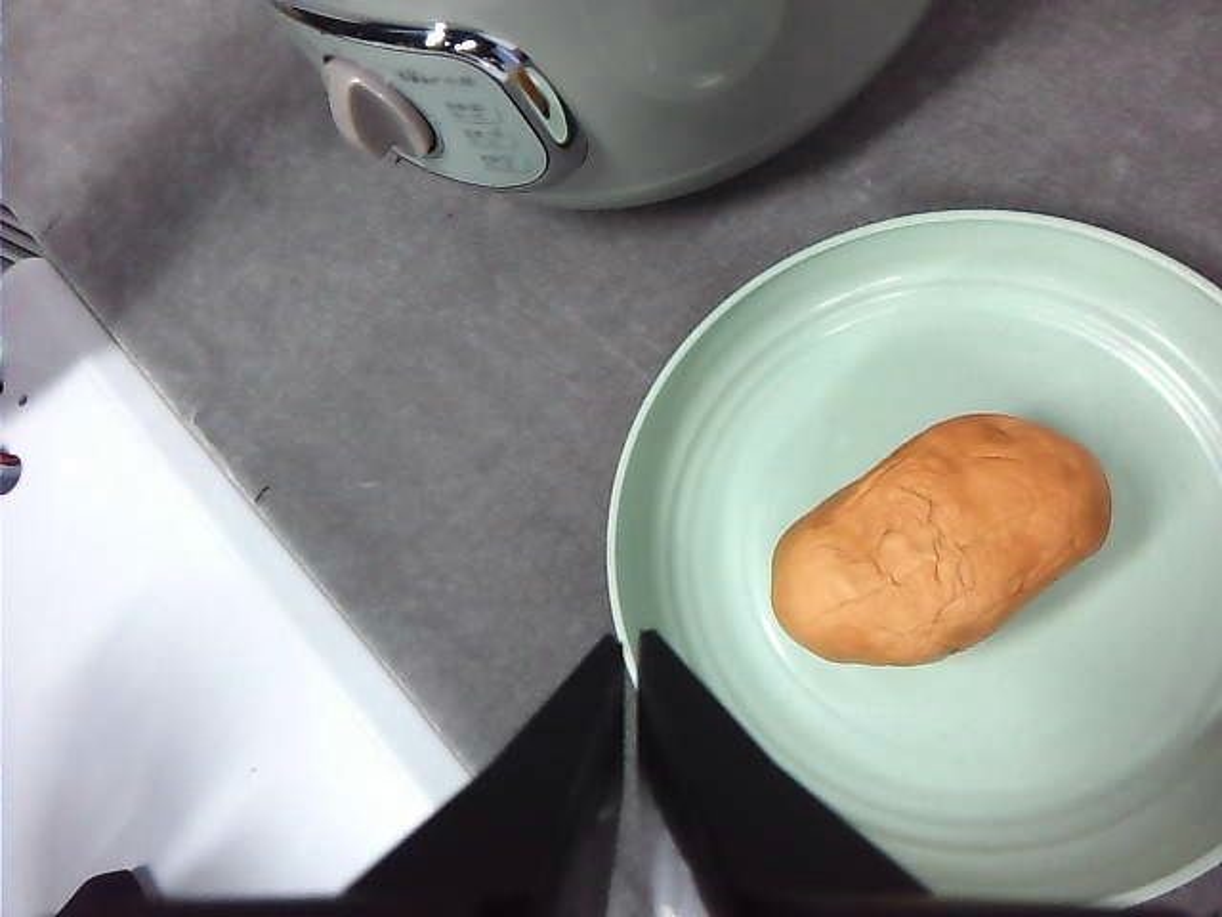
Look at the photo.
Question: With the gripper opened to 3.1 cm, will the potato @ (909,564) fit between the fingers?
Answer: no

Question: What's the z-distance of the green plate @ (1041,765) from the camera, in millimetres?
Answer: ~240 mm

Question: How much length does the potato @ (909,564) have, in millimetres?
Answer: ~87 mm

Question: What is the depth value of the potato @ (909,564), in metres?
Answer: ~0.218 m

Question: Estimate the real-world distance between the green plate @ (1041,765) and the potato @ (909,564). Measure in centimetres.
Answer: ~7.6 cm

